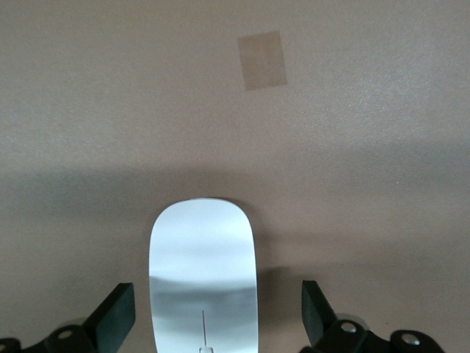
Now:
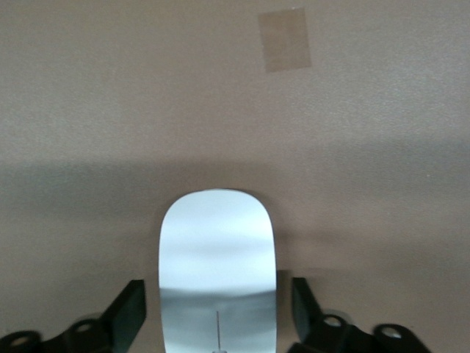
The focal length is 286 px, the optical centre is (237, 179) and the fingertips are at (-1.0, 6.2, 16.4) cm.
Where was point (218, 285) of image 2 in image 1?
[205, 283]
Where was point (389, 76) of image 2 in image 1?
[359, 92]
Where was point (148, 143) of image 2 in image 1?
[139, 156]
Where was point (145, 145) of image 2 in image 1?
[136, 159]
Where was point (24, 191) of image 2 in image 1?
[25, 202]
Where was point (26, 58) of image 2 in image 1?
[26, 80]
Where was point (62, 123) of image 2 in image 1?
[60, 139]
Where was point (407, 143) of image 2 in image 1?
[377, 153]
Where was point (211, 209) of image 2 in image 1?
[197, 216]
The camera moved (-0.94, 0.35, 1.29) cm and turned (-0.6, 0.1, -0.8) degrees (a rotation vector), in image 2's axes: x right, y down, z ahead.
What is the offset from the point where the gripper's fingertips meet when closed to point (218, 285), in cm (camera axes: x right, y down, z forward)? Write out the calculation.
In image 1: (205, 283)
Lens distortion: small
With the camera's turn undone = (205, 283) rotated by (0.6, -0.1, 0.8) degrees = (203, 279)
Disparity in x = 203 - 218 = -15 px
Pixels from centre = 203 - 237 = -34 px
Depth = (focal length × move right - pixels from centre × move ahead) / disparity = (286 × (-0.94) - (-34) × 1.29) / (-15) = (-268.84 - (-43.86)) / (-15) = -224.98 / (-15) = 15.0 cm
Right of the camera = (x - centre x) × depth / focal length = (218 - 237) × 15.0 / 286 = -1.0 cm
Down from the camera = (y - centre y) × depth / focal length = (285 - 179) × 15.0 / 286 = 5.6 cm
Offset = (right, down, depth) - fingertips = (-1.0, 5.6, 15.0) - (-1.0, 6.2, 16.4) = (0.0, -0.6, -1.4) cm
Would closing now pinch that exact spot? yes
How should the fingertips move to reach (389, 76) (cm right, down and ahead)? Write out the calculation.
In image 1: (359, 92)
Lens distortion: small
With the camera's turn undone = (359, 92) rotated by (0.6, -0.1, 0.8) degrees = (360, 90)
Disparity in x = 360 - 389 = -29 px
Pixels from centre = 360 - 237 = 123 px
Depth = (focal length × move right - pixels from centre × move ahead) / disparity = (286 × (-0.94) - 123 × 1.29) / (-29) = (-268.84 - 158.67) / (-29) = -427.51 / (-29) = 14.7 cm
Right of the camera ≈ 7.9 cm
Down from the camera ≈ -5.4 cm
Offset = (right, down, depth) - fingertips = (7.9, -5.4, 14.7) - (-1.0, 6.2, 16.4) = (8.9, -11.6, -1.7) cm
Would closing now pinch that exact spot? no
